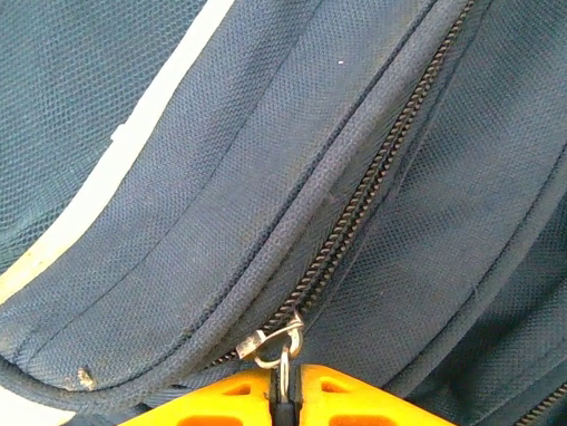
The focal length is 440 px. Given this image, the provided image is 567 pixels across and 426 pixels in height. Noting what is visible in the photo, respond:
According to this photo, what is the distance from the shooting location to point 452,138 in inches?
4.68

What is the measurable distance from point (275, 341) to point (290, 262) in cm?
1.9

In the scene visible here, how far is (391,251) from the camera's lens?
0.122 meters

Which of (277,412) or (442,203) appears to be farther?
(442,203)

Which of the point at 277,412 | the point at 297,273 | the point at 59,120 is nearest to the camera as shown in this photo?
the point at 277,412

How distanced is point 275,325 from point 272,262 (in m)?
0.017

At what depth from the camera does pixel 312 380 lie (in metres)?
0.081

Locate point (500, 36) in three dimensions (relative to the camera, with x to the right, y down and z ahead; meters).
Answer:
(0.059, -0.048, 0.118)

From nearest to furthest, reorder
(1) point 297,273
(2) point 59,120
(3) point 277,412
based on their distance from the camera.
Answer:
1. (3) point 277,412
2. (1) point 297,273
3. (2) point 59,120

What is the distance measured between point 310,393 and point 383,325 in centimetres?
5.1

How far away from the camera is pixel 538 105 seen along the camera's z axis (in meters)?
0.118

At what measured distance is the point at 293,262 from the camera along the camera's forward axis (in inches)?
3.85

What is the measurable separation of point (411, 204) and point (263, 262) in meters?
0.050

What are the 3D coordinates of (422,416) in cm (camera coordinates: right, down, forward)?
(2.2, 3.3, 6.8)

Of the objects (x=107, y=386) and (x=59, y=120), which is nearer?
(x=107, y=386)

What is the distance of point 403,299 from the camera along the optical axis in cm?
12.1

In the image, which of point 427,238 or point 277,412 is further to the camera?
point 427,238

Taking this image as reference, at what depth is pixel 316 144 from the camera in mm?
92

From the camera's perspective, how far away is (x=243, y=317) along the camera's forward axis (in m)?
0.097

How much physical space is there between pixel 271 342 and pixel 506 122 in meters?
0.086

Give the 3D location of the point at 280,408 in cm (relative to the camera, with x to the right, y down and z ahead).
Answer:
(-0.1, 3.4, 7.3)

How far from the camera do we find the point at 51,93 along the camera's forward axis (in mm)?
145
